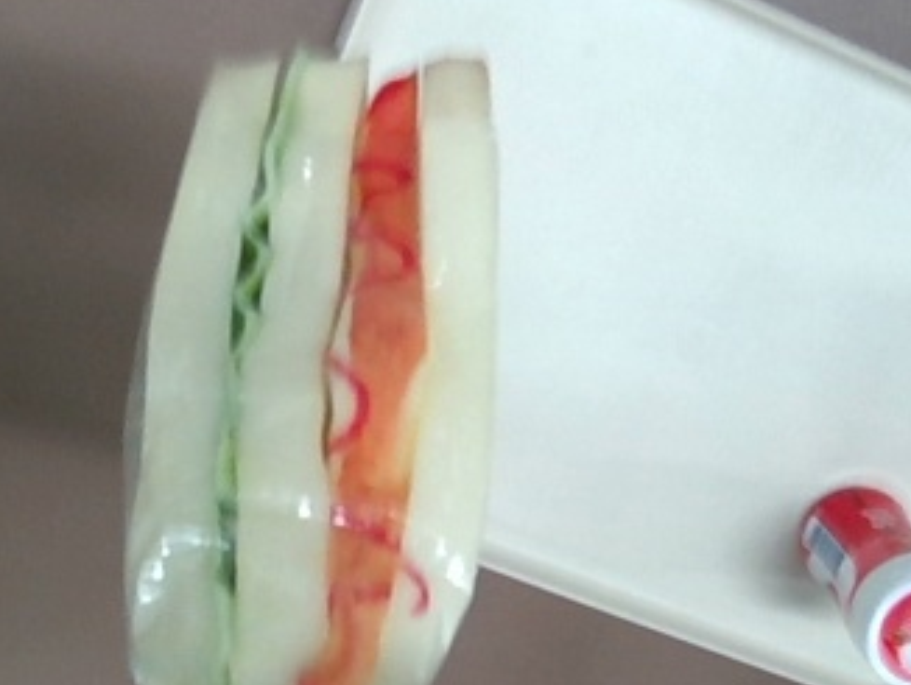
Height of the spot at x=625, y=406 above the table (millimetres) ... 0
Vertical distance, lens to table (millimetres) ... 452
